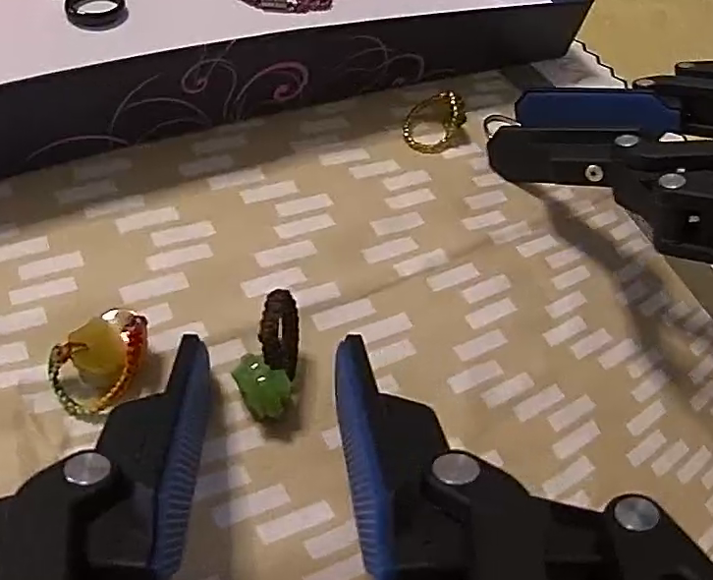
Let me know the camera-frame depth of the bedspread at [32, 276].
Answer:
129mm
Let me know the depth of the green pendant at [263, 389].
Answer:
123mm
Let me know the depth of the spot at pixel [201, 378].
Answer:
116mm
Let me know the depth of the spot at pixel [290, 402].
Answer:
133mm
